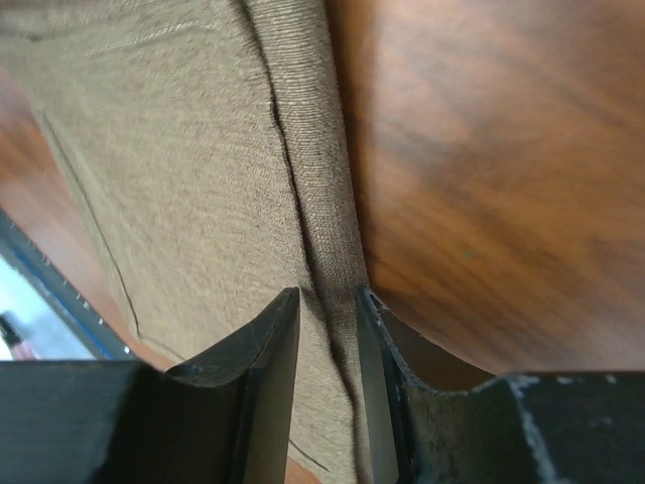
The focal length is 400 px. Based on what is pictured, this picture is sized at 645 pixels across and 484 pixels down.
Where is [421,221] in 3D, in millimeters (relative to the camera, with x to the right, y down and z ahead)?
(28, -8, 123)

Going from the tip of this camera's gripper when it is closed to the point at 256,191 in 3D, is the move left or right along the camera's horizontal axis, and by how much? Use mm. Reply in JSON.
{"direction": "left", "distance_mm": 28}

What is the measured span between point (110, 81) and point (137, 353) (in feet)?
0.94

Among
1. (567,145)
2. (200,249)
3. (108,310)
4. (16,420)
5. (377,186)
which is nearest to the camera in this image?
(16,420)

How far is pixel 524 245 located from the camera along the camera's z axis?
0.353ft

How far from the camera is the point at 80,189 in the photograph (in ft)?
0.86

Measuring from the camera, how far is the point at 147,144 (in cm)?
19.1

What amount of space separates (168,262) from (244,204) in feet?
0.33

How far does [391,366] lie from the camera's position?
80mm

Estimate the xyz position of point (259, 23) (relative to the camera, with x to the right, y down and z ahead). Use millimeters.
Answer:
(-21, -66, 115)

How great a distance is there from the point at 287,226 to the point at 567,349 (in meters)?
0.10

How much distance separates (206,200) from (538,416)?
0.569 feet

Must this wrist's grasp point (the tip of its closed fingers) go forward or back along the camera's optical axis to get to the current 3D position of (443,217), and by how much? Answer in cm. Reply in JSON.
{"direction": "back", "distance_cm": 3.1}

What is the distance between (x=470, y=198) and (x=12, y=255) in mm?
581

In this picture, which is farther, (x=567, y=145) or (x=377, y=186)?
(x=377, y=186)

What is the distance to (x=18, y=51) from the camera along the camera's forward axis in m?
0.23

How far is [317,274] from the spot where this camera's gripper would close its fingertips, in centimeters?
1.0

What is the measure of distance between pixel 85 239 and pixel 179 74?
0.737 feet

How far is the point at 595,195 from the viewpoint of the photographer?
92 mm

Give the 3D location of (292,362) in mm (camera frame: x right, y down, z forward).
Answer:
(-12, 35, 123)

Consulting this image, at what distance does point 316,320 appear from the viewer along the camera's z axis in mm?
168

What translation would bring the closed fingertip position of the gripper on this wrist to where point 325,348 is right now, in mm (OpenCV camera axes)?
(-1, 26, 27)

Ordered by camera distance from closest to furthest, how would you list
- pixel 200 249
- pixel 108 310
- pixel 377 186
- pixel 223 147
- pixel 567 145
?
1. pixel 567 145
2. pixel 377 186
3. pixel 223 147
4. pixel 200 249
5. pixel 108 310

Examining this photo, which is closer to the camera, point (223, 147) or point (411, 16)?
point (411, 16)

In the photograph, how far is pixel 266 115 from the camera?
131 millimetres

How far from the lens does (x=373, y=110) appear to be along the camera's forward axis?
115 mm

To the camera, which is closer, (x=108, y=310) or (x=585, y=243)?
(x=585, y=243)
